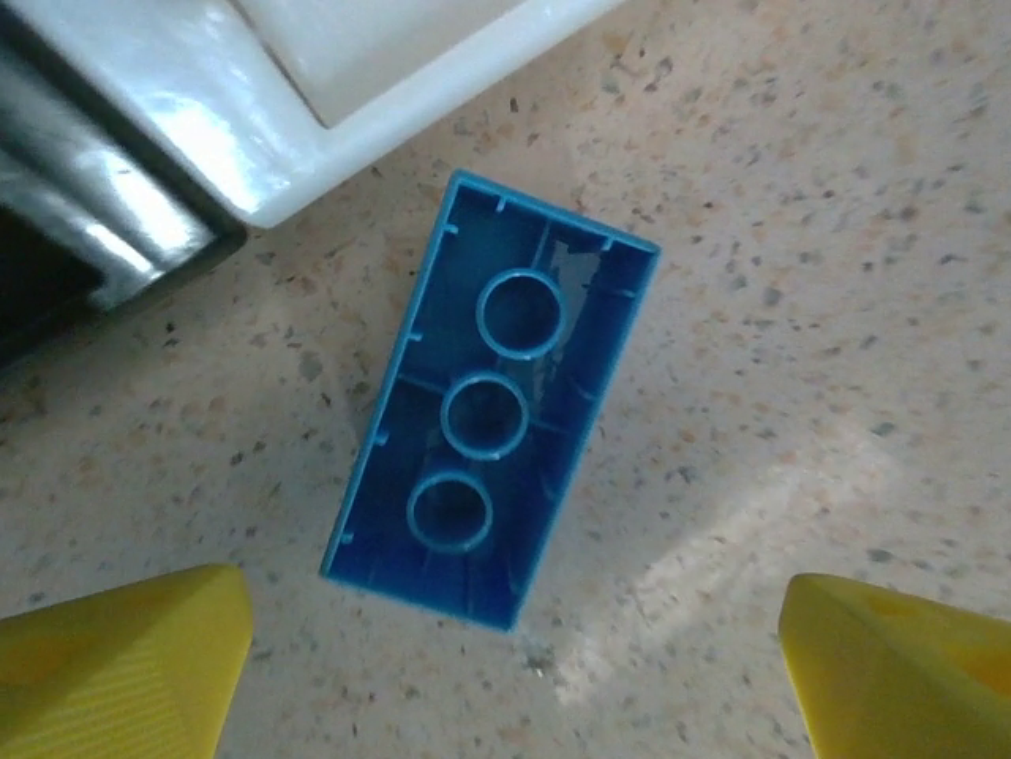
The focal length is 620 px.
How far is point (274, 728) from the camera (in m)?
0.123
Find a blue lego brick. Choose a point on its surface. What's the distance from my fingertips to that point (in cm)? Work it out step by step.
Where the fingertips would meet: pixel (513, 604), depth ~ 9.3 cm
Blue lego brick: pixel (528, 291), depth ~ 9.5 cm
Ahead = object depth - fingertip depth = 9.5 - 9.3 = 0.2 cm
Right of the fingertips ~ 0.2 cm
Down from the fingertips ~ -4.8 cm
Distance = sqrt(ahead**2 + right**2 + down**2) = sqrt(0.2**2 + 0.2**2 + (-4.8)**2) = 4.8 cm
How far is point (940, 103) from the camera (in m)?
0.110
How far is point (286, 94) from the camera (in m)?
0.066
